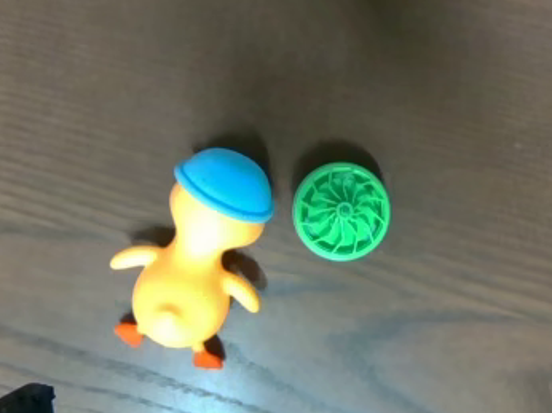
Moving the round green ribbed disc toward the small orange-yellow duck: is that a move to the left or to the right in this view?
left

Is the round green ribbed disc narrow enough to fit between fingers with a 3 cm opening?
No.

